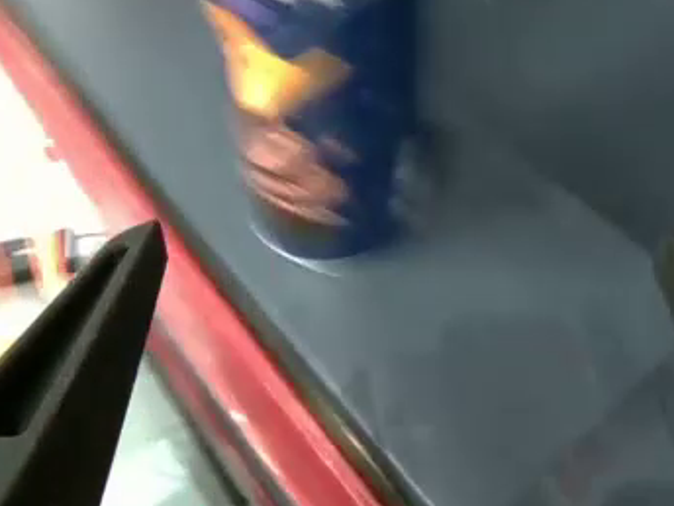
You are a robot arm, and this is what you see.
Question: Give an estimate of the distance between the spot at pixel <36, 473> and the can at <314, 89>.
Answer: ~13.6 cm

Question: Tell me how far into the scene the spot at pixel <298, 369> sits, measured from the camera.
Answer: I'd estimate 22.4 cm.

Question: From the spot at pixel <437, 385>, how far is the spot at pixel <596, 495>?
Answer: About 6.0 cm.

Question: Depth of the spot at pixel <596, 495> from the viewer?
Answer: Approximately 19.4 cm.

